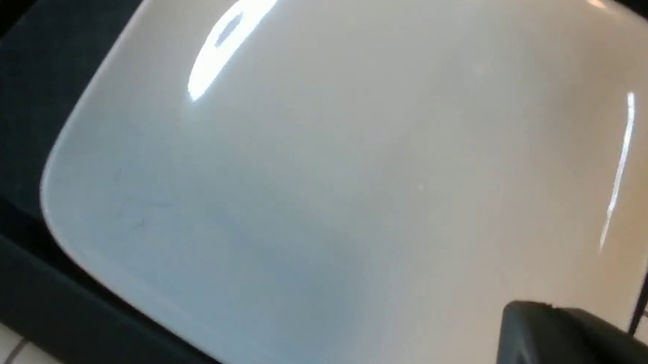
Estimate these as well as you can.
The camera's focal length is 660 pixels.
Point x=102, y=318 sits 23.3 cm from the camera.
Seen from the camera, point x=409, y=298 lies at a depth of 28.1 cm.
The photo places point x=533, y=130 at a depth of 31.3 cm.
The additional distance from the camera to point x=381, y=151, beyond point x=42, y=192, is 5.2 cm.
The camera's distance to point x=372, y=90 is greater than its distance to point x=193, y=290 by 4.0 cm.
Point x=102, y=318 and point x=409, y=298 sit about 12.4 cm from each other.
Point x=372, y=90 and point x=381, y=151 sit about 2.9 cm from each other.
